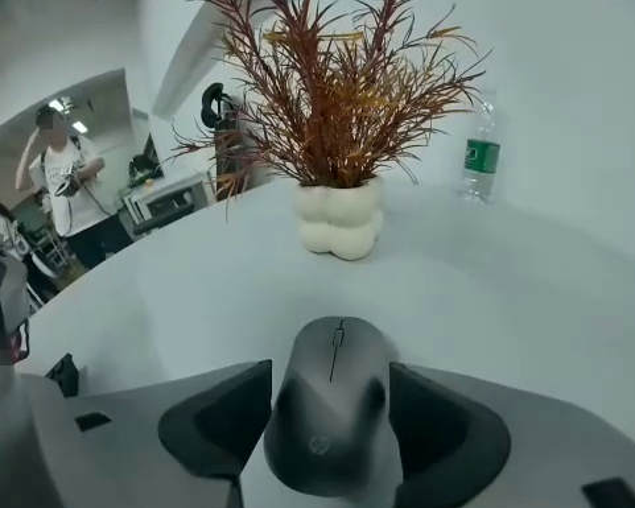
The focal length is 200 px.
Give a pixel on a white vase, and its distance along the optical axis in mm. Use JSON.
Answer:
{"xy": [337, 221], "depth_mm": 193}

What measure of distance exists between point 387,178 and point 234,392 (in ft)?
1.75

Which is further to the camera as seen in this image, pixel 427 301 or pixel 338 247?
pixel 338 247

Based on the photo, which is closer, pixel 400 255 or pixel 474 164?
pixel 400 255

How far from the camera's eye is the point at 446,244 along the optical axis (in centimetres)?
22.1

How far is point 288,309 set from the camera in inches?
6.68

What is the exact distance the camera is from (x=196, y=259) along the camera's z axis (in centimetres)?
26.7

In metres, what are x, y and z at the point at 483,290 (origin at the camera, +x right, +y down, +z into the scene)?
(0.158, 0.033, 0.153)

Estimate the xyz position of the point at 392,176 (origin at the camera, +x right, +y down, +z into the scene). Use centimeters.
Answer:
(19.0, -20.2, 47.7)

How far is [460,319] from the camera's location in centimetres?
13.4

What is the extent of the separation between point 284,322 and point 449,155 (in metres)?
0.46

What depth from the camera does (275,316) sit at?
165 mm

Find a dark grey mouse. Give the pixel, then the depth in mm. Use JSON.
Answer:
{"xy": [334, 384], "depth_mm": 87}

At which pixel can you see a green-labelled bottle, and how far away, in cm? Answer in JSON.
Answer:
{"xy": [478, 153], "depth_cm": 28.2}

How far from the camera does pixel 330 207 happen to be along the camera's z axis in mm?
188

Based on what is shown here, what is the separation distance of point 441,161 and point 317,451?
0.51 metres

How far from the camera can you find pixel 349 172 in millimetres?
171

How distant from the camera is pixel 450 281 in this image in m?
0.17

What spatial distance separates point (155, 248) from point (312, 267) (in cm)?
32.7

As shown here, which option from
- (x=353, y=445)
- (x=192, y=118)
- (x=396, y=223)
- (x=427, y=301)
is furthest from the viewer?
(x=192, y=118)
